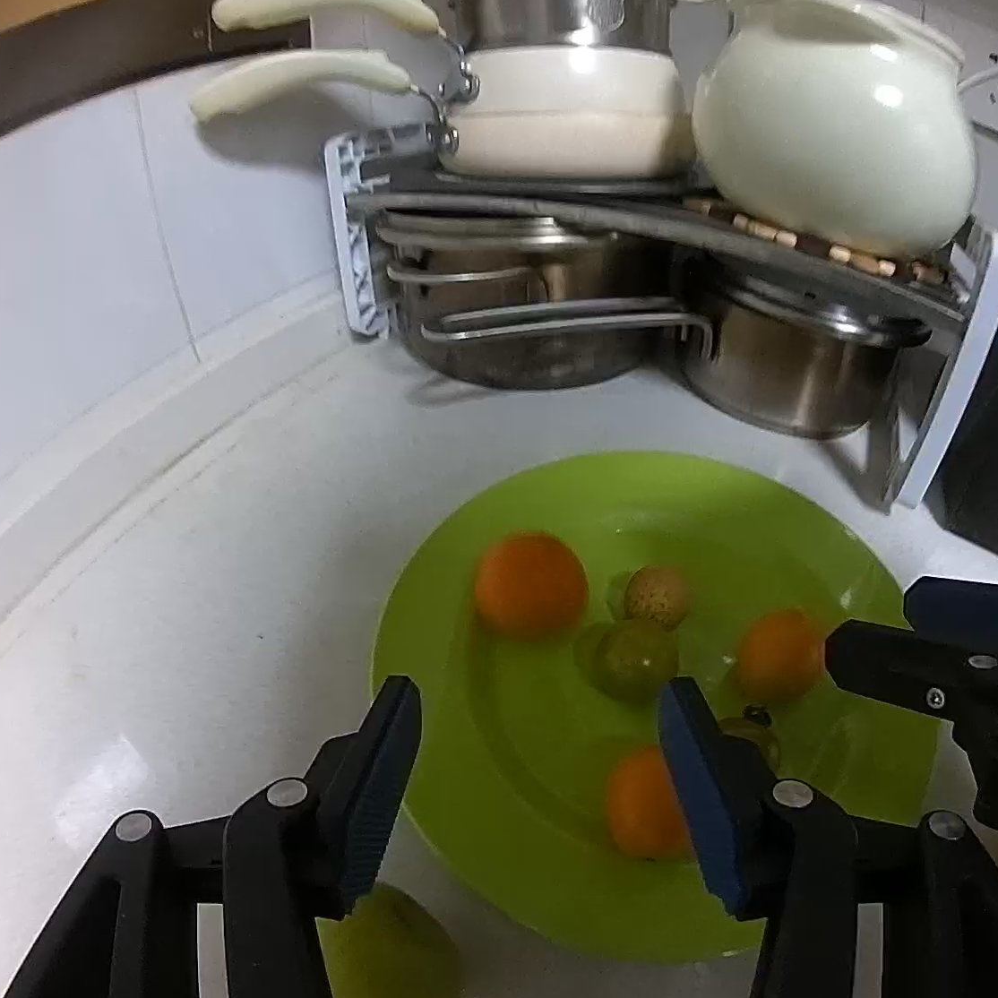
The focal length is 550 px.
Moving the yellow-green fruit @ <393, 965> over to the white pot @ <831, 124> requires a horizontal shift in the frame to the right.
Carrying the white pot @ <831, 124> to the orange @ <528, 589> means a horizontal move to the left in the frame.
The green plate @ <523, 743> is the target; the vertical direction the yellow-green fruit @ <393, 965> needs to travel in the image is up.
